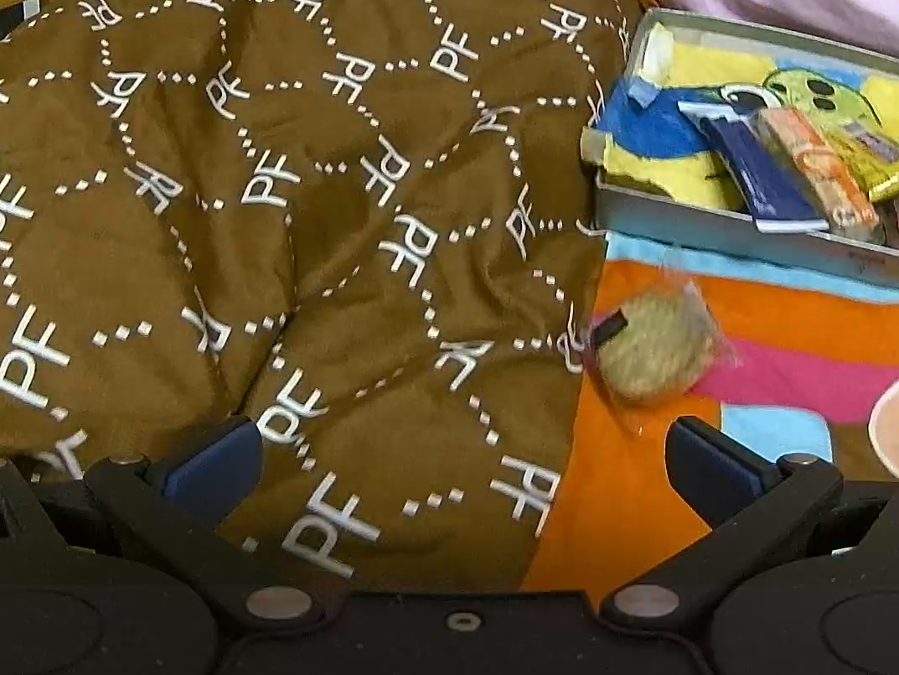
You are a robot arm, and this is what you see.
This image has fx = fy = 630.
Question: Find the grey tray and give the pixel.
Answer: <793, 243>

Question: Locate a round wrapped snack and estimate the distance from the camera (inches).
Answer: <654, 352>, 11 inches

